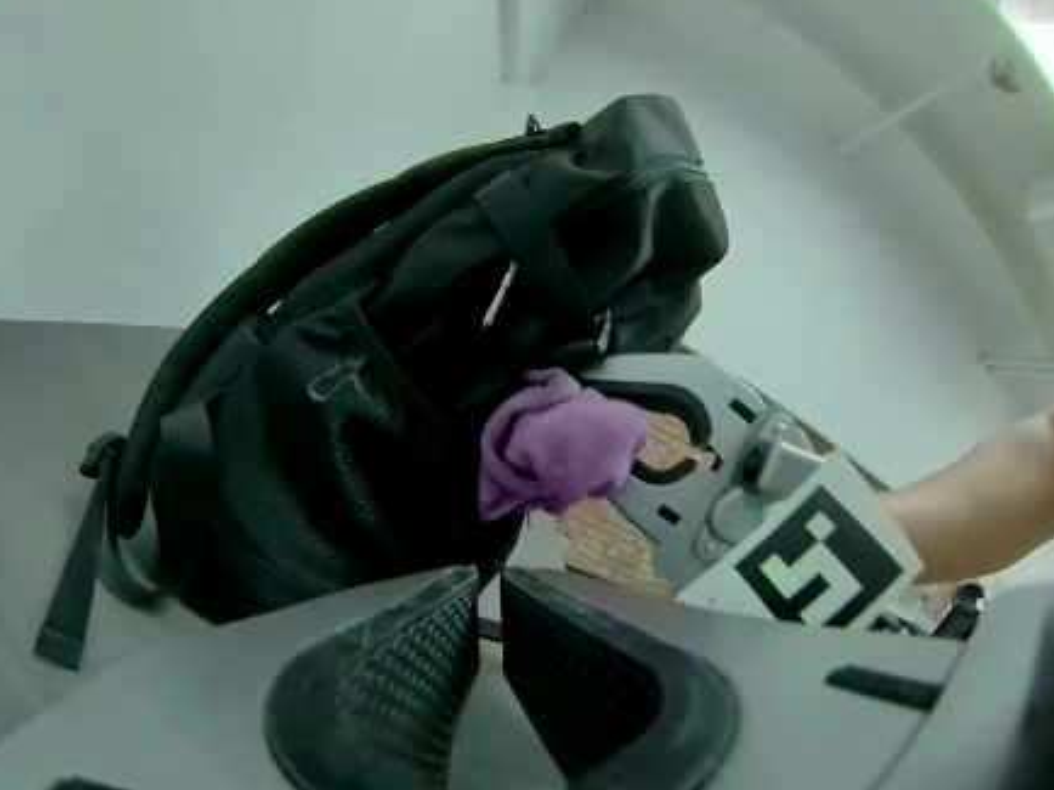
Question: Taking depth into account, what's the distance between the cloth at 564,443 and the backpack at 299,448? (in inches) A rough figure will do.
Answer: 5 inches

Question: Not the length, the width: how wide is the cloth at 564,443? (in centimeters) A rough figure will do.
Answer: 8 centimeters

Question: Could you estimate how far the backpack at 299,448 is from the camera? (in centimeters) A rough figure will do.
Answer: 18 centimeters

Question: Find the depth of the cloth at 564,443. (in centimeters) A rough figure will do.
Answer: 18 centimeters

